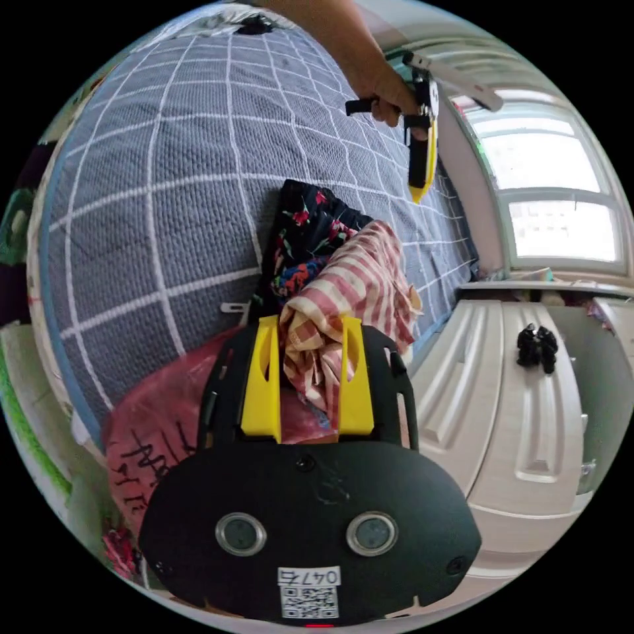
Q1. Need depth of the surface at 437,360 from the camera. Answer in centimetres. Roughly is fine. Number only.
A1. 43

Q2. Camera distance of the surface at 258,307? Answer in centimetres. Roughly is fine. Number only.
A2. 24

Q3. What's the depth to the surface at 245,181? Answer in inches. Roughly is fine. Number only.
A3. 9

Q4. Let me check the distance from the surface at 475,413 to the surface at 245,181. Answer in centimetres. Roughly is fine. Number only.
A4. 57

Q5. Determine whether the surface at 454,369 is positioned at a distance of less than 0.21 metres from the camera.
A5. no

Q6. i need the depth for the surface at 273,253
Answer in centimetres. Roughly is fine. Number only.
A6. 25

